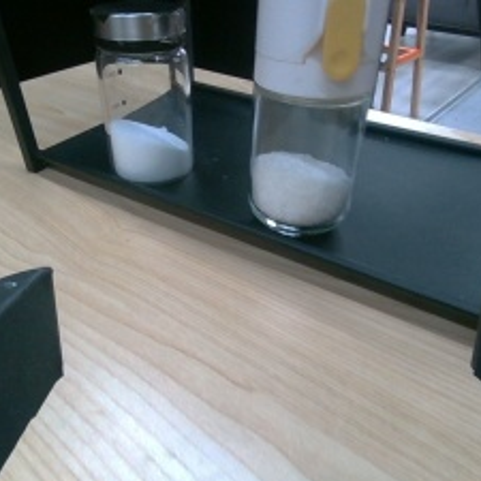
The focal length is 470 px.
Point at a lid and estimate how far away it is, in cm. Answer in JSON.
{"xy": [129, 22], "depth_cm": 25.8}
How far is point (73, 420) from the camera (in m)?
0.188
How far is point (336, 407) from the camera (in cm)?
19.1
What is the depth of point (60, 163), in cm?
33.8
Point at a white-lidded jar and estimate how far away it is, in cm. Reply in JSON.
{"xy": [317, 35], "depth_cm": 19.3}
